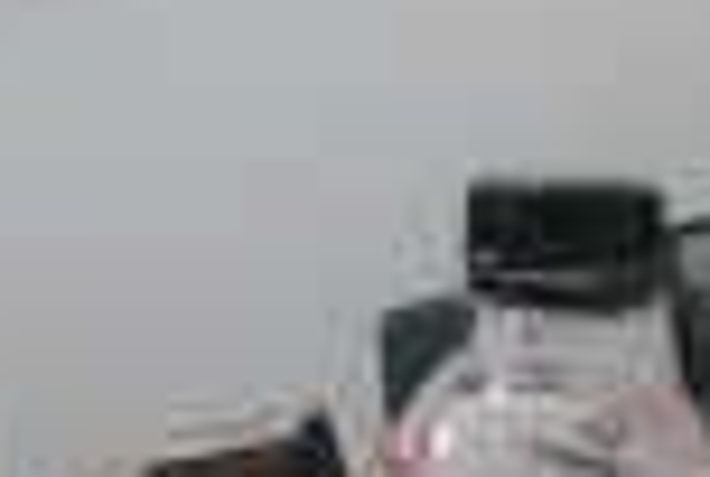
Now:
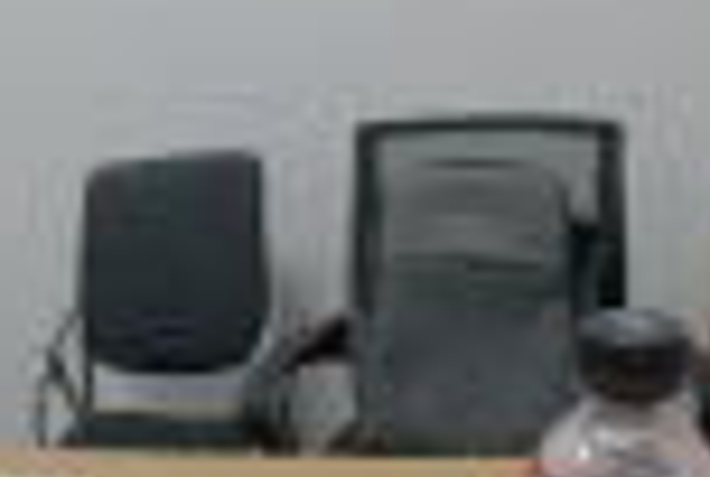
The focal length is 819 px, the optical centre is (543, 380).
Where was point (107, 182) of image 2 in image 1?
[400, 322]
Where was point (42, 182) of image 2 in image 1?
[319, 337]
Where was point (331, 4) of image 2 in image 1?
[580, 129]
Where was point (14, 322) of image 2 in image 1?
hidden
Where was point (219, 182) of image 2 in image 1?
hidden
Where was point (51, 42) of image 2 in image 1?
[305, 202]
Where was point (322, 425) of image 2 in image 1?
out of view
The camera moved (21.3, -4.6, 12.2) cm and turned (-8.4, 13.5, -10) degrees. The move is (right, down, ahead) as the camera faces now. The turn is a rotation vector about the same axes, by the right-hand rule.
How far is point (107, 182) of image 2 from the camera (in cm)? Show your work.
In image 1: (400, 322)
Lens distortion: too large to triangulate
Estimated depth: about 129.0 cm
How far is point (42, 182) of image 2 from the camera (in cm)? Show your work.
In image 1: (319, 337)
Lens distortion: too large to triangulate
Estimated depth: about 148.0 cm
